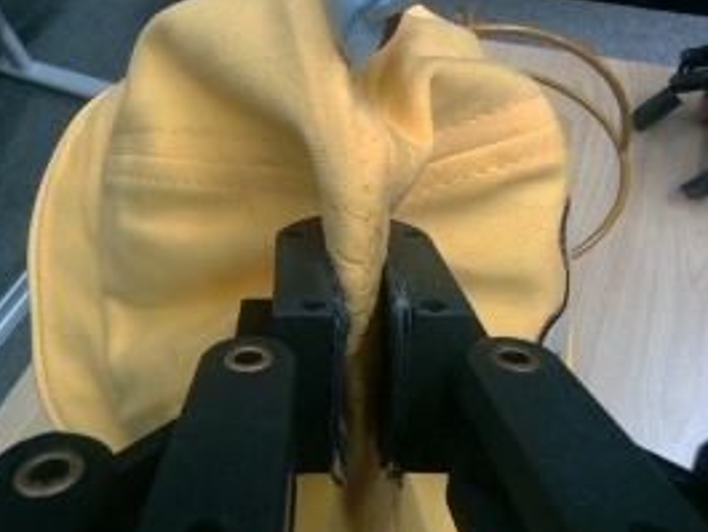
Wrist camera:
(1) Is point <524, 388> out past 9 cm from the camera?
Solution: Nope
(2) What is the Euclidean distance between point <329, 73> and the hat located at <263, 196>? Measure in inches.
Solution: About 1.6 in
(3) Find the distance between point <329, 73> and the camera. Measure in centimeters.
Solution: About 9.4 cm
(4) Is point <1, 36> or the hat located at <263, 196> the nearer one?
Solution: The hat located at <263, 196>
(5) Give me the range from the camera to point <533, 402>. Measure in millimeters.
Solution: About 68 mm
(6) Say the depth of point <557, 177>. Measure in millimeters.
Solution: About 147 mm
